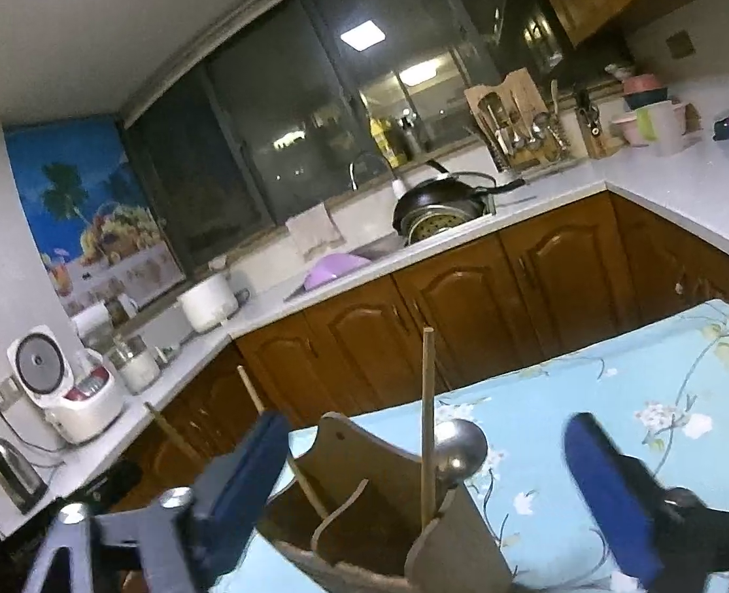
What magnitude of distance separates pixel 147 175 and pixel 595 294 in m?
2.379

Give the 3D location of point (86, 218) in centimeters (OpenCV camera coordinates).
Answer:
(-143.8, -39.5, 167.7)

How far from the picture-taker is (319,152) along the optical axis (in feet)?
6.083

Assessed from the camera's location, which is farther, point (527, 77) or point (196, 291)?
point (196, 291)

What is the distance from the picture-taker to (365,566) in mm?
220

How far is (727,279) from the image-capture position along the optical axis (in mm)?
422

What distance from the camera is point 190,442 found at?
1.156 m

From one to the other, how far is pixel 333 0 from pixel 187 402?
5.996 ft

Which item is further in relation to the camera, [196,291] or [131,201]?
[131,201]

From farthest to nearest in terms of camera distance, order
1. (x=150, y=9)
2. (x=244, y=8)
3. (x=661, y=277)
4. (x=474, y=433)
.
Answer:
1. (x=244, y=8)
2. (x=150, y=9)
3. (x=661, y=277)
4. (x=474, y=433)

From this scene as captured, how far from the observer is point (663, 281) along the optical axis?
2.444 ft

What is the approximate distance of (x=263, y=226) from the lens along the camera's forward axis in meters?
2.074

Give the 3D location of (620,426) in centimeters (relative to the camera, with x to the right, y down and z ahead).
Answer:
(23.6, 12.3, 30.8)

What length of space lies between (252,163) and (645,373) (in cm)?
200.4

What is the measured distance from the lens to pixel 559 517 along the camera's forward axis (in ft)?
0.863

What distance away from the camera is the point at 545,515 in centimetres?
27.3

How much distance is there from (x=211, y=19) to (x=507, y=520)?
229.5cm

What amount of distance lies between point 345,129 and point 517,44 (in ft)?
2.914

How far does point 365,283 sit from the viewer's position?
1247mm

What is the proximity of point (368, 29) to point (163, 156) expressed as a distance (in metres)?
1.351

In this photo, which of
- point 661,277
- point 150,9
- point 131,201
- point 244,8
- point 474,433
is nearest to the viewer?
point 474,433

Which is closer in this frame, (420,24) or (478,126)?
(478,126)

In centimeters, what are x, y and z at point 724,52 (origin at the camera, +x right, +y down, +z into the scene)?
(100.6, -74.0, 64.6)
